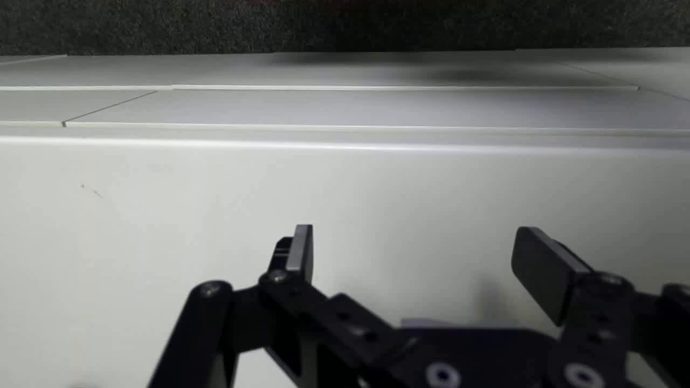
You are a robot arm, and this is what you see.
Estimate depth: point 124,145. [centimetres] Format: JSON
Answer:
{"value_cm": 27.8}
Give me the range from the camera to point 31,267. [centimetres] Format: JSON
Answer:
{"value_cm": 34.8}
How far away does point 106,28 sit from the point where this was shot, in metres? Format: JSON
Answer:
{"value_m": 0.942}
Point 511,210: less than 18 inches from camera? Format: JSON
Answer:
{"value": true}
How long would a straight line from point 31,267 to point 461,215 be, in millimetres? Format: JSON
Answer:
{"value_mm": 391}
